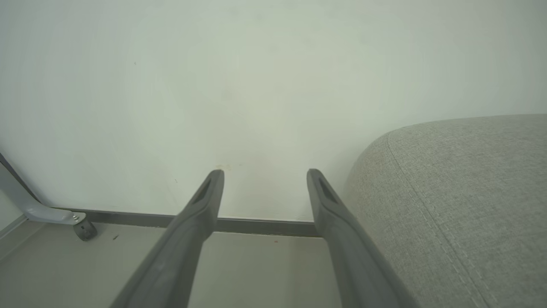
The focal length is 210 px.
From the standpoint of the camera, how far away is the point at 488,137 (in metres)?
0.192

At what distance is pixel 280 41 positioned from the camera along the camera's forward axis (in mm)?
305

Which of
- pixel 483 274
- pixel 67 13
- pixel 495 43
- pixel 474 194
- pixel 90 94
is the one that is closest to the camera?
pixel 483 274

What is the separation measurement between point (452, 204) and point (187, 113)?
406 millimetres

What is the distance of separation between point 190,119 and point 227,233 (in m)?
0.326

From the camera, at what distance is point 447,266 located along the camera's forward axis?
12.6cm

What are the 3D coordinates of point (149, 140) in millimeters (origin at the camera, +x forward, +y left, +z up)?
(450, 262, 62)

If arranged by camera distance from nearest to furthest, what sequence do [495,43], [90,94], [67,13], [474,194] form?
[474,194]
[495,43]
[67,13]
[90,94]

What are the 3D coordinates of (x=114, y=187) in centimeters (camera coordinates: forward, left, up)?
(56.0, 42.3, -4.8)

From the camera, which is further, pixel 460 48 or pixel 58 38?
pixel 58 38

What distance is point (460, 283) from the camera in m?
0.115

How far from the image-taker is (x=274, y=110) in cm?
36.5

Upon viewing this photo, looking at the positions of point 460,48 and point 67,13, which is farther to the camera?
point 67,13

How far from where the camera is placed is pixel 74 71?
38.7 centimetres

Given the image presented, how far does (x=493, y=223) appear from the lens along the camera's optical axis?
12.7 centimetres

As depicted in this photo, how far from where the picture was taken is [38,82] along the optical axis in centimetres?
41.4

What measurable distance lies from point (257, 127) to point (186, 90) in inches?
5.48

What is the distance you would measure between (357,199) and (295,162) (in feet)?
0.582

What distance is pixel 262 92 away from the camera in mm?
352

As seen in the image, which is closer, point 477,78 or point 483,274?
point 483,274

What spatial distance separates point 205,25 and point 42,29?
12.55 inches

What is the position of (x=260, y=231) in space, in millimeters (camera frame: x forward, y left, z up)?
(553, 31, -163)

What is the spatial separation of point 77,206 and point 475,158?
92.2cm
